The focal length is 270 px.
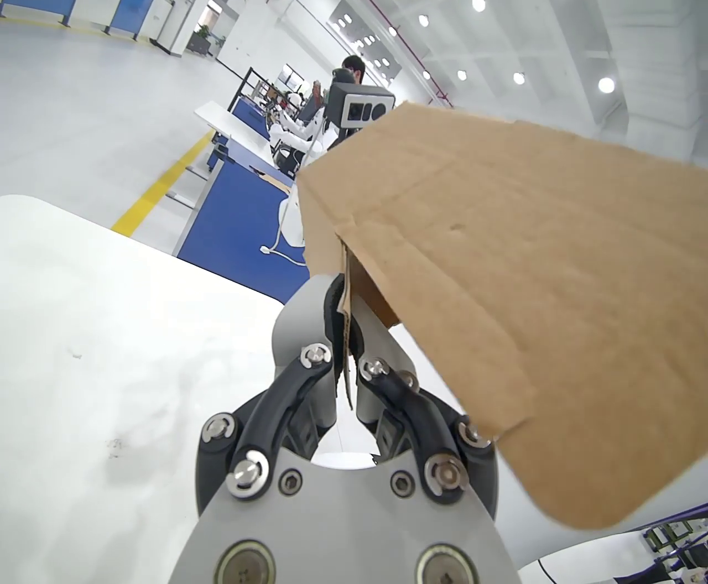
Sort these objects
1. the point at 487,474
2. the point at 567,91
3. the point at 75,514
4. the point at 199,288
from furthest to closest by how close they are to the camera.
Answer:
1. the point at 567,91
2. the point at 199,288
3. the point at 75,514
4. the point at 487,474

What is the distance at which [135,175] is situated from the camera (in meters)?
1.83

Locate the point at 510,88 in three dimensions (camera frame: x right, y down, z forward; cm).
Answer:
(347.7, -443.1, 522.6)

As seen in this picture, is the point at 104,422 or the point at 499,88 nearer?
the point at 104,422

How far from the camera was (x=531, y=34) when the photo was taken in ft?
13.24

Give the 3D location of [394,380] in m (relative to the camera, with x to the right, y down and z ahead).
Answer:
(0.015, 0.025, 0.081)

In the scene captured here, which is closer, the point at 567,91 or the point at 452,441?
the point at 452,441

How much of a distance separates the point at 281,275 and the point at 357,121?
1082 millimetres

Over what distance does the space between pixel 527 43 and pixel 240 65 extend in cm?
576.2

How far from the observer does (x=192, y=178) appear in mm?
2331

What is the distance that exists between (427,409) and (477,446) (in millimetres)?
15

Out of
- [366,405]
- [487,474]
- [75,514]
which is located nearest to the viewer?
[487,474]

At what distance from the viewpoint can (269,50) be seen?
5.55 meters

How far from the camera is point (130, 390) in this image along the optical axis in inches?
13.66

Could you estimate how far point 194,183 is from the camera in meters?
2.29

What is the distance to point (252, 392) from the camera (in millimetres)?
472

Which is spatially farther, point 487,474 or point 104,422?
point 104,422

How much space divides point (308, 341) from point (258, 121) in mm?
3001

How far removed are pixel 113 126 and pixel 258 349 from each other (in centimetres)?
280.3

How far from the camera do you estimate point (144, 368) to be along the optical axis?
14.93 inches

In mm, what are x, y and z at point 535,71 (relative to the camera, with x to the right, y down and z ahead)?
(3585, -4295, 4576)

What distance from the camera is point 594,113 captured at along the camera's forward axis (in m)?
4.46

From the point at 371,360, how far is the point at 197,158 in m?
3.34
